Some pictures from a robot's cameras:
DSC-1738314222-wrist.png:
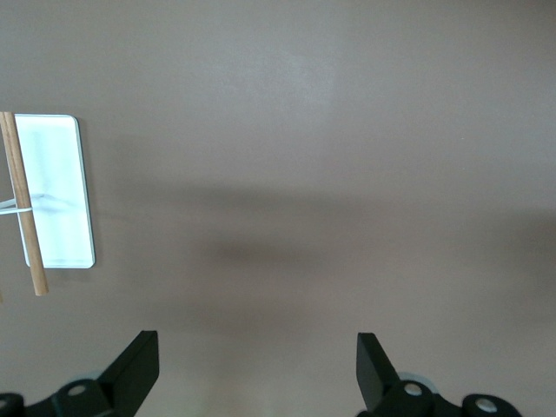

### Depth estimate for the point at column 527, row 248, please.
~57.4 centimetres

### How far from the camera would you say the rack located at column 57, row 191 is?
~52.2 centimetres

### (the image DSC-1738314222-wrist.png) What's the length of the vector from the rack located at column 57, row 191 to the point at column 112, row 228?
~9.7 centimetres

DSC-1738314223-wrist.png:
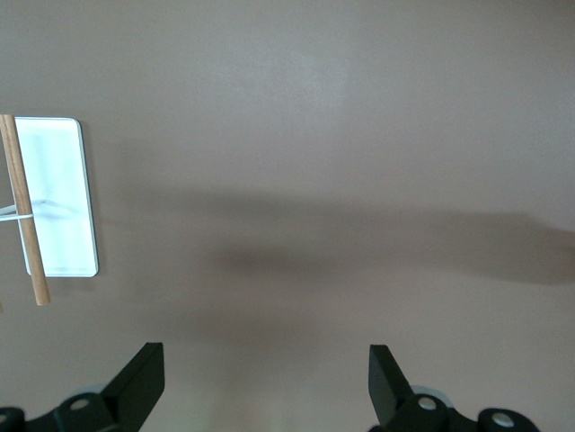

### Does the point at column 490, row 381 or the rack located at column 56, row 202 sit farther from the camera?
The point at column 490, row 381

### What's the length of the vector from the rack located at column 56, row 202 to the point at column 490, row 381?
~80.1 centimetres

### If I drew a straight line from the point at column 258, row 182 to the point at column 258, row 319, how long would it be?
~23.3 centimetres

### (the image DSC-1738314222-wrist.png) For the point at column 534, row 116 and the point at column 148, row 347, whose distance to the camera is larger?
The point at column 534, row 116

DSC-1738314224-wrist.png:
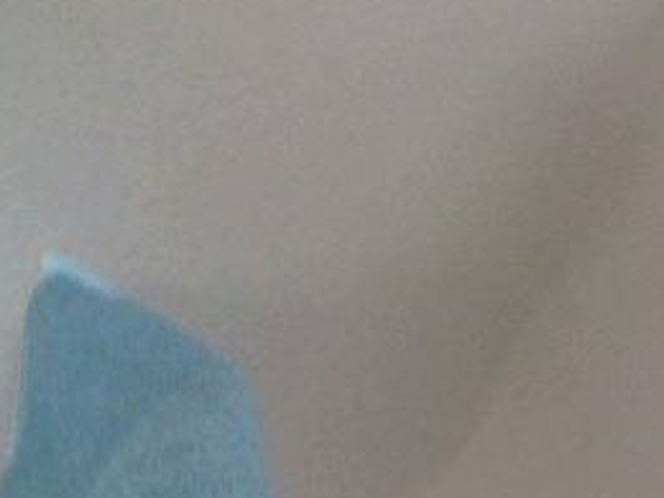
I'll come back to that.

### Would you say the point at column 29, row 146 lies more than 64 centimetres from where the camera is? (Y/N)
N

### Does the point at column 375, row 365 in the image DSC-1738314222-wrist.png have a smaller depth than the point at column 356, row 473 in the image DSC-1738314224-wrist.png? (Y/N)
Y

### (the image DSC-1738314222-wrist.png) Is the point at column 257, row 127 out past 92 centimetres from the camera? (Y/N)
N

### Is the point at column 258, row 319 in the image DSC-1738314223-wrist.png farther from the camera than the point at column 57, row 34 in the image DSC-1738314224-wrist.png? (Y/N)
Y

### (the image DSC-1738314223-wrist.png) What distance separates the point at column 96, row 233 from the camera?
~54.4 centimetres

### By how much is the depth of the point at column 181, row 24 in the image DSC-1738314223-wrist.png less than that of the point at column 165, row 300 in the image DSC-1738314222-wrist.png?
11.3 centimetres

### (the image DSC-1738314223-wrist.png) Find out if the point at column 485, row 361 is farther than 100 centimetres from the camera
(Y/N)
N

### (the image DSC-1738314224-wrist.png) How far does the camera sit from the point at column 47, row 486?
~36.5 centimetres

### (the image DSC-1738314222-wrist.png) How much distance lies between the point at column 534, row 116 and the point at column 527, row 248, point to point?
~21.9 centimetres

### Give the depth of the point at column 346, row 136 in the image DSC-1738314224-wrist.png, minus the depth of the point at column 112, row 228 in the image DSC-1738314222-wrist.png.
-7.9 centimetres

